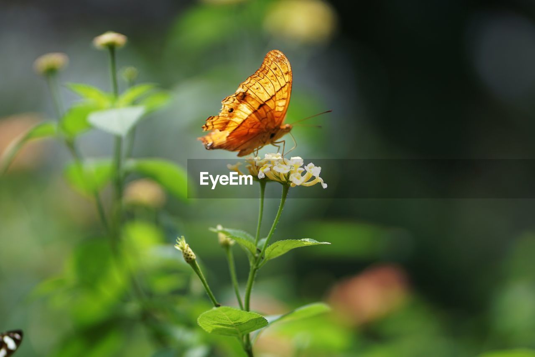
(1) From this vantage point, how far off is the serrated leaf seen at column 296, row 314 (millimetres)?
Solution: 308 millimetres
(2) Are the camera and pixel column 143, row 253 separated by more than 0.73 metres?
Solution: no
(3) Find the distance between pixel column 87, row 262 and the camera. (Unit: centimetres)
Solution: 38 centimetres
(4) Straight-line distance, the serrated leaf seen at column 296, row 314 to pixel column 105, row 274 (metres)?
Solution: 0.12 metres
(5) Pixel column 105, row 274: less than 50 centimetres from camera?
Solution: yes
